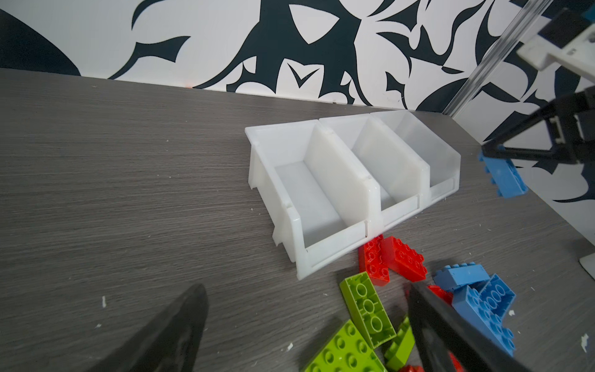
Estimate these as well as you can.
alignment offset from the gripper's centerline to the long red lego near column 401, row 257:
12.9 cm to the right; 11.8 cm down
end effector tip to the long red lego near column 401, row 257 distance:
22.0 cm
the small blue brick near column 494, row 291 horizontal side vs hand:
Right
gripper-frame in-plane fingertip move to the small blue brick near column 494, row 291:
26.0 cm to the right; 16.6 cm down
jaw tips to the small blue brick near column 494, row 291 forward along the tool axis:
12.2 cm
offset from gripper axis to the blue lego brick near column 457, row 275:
20.6 cm to the right; 14.4 cm down
